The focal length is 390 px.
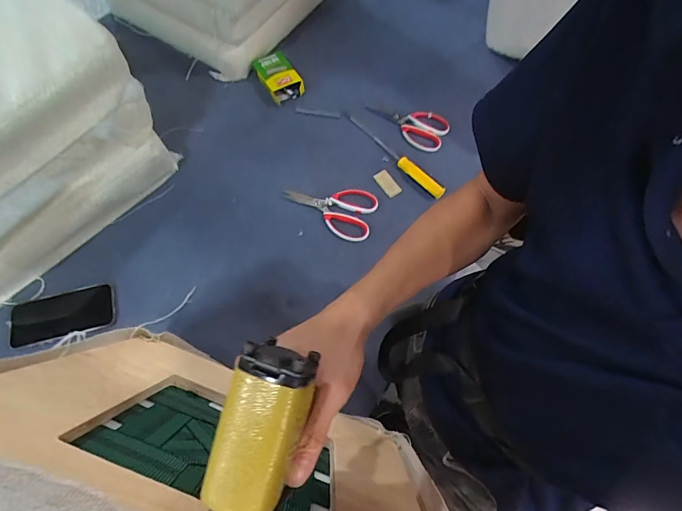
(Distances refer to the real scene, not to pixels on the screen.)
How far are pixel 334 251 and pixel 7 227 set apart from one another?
0.520 meters

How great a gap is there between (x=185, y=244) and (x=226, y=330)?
191 millimetres

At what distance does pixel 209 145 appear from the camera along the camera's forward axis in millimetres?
848

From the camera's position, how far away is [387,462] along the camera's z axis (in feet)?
1.628

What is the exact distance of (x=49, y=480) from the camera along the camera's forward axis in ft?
0.828

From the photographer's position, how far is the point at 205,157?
83.5cm

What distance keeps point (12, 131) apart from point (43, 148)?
53 millimetres

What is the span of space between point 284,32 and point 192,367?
2.735 ft

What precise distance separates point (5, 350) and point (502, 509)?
0.762 metres

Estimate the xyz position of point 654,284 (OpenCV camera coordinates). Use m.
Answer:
(0.182, 0.017, 0.224)

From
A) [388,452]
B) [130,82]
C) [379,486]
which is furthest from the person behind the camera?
[130,82]

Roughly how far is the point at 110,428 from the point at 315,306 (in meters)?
0.397

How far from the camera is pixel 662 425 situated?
0.227 m

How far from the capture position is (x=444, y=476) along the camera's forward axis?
1.701 feet

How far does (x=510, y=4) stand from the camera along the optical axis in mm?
811

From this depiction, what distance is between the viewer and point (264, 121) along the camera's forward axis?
0.873 meters

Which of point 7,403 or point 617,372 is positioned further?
point 7,403

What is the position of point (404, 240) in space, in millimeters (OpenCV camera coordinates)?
(61, -14, 370)

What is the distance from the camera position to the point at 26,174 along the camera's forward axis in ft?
1.907

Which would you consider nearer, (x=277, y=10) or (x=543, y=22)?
(x=543, y=22)

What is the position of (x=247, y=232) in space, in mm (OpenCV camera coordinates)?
(-180, -45, 742)

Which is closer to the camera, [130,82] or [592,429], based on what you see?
[592,429]

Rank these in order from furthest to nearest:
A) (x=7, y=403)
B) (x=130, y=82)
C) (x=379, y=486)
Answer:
(x=130, y=82) > (x=379, y=486) > (x=7, y=403)
